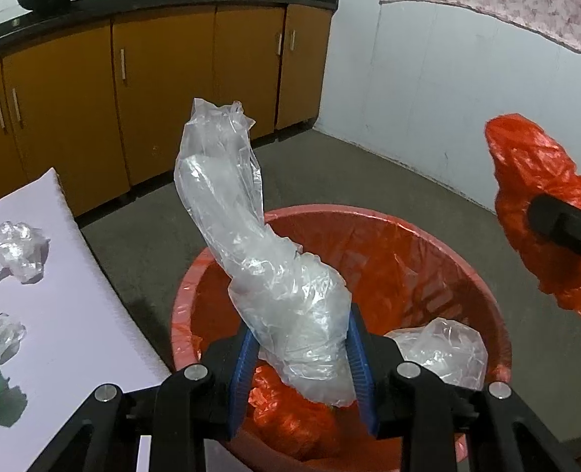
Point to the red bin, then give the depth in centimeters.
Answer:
(468, 281), 26.1 centimeters

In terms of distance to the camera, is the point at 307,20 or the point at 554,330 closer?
the point at 554,330

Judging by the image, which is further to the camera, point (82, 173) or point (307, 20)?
point (307, 20)

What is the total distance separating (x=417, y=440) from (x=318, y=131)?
1.853m

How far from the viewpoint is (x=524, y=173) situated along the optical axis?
11.2cm

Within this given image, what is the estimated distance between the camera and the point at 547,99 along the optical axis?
2.807ft

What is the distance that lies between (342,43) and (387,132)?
555 millimetres

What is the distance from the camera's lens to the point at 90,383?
151 millimetres

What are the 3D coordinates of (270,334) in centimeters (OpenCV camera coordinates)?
(-0.7, 3.2, 9.6)

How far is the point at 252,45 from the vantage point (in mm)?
1131

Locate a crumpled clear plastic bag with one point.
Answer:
(254,251)

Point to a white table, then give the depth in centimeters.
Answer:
(70, 341), 17.0 centimeters

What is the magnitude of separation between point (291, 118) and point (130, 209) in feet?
3.133

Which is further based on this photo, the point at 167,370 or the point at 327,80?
the point at 327,80

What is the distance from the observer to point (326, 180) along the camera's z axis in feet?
4.408

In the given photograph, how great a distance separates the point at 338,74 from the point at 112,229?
1.363 m

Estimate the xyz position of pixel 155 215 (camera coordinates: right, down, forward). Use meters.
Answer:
(-0.502, -0.075, 1.069)

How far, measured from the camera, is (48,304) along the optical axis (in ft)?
0.625

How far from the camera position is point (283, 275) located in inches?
3.75

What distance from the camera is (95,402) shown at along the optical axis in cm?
5.9
